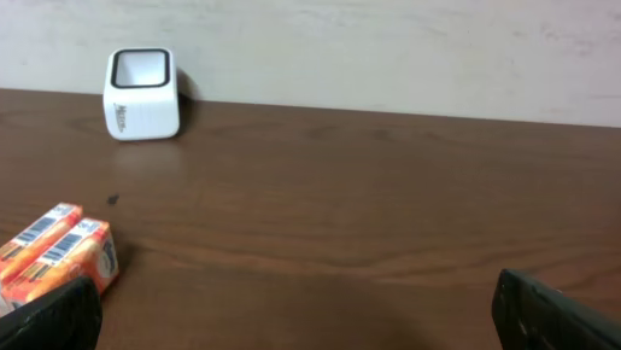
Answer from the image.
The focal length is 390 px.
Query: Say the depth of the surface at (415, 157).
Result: 502 mm
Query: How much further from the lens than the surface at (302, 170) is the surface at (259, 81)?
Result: 139 mm
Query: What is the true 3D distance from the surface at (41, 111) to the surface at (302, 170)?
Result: 397 mm
